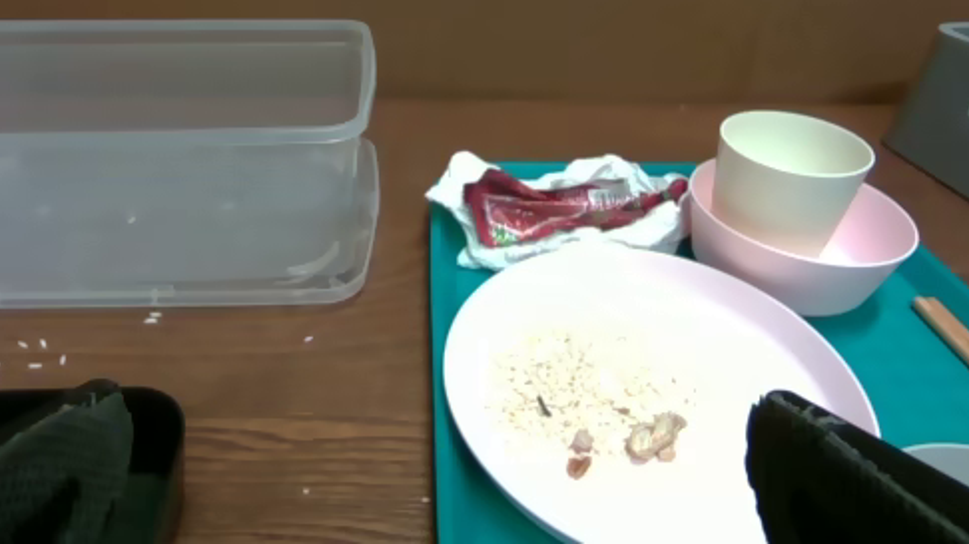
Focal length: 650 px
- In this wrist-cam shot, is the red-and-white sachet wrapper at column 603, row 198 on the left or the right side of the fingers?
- Easy: right.
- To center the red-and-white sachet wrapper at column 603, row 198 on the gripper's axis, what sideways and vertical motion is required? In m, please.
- Move the gripper 0.098 meters to the right and 0.110 meters down.
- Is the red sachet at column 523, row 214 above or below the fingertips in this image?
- In the image, the red sachet at column 523, row 214 is above the fingertips.
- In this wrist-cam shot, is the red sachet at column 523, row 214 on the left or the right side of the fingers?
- Easy: right.
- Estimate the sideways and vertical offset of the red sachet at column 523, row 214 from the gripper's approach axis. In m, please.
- To center the red sachet at column 523, row 214 on the tool axis, the gripper moves 0.047 meters to the right and 0.111 meters down.
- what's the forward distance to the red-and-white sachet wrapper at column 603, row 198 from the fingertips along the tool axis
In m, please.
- It's 0.286 meters.
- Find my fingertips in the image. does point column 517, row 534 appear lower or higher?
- Point column 517, row 534 is lower in the image.
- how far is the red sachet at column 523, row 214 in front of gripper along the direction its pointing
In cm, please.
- 26.9 centimeters or so.
